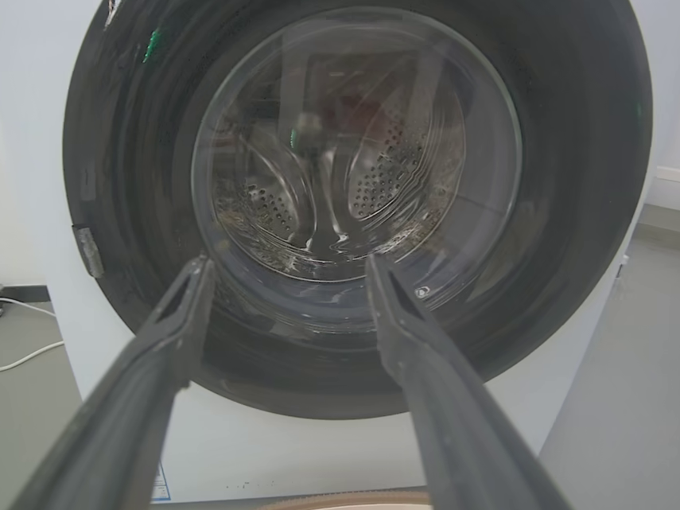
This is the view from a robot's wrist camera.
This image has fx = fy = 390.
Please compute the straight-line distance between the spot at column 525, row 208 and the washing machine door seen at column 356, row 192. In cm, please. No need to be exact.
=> 16 cm or so.
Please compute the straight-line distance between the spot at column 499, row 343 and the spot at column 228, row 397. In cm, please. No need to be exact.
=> 29 cm or so.
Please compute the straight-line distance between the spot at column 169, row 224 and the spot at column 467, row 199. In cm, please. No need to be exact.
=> 30 cm or so.
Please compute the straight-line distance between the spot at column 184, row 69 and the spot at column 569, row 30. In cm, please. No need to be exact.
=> 29 cm or so.
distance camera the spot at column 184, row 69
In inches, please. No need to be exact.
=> It's roughly 11 in from the lens.
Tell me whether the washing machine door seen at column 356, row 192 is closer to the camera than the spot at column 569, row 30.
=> No
